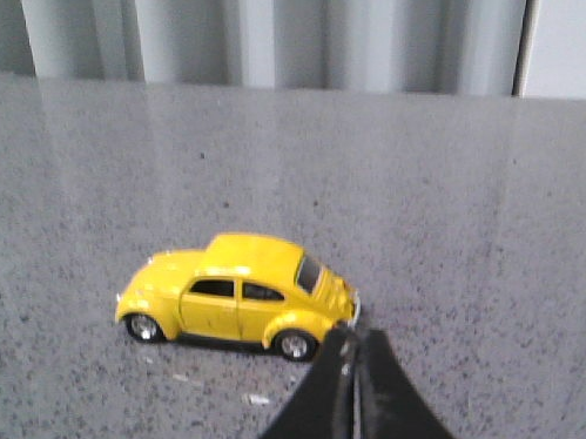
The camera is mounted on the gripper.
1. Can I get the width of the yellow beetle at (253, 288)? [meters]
0.048m
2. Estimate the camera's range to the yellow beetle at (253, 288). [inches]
9.7in
